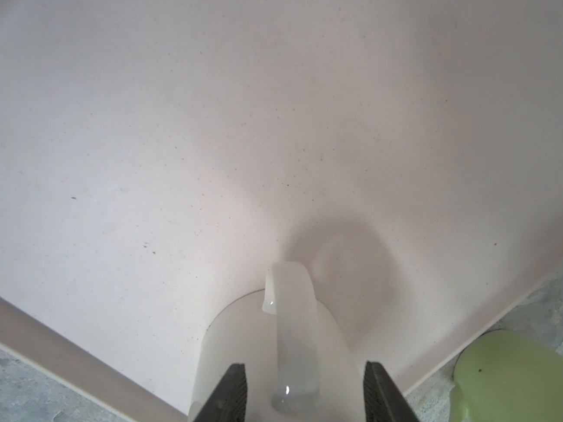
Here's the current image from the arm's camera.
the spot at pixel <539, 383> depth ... 15 cm
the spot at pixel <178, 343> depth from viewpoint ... 16 cm
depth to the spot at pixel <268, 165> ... 14 cm
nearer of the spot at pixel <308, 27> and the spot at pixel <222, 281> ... the spot at pixel <308, 27>
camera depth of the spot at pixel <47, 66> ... 12 cm
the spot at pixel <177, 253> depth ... 15 cm
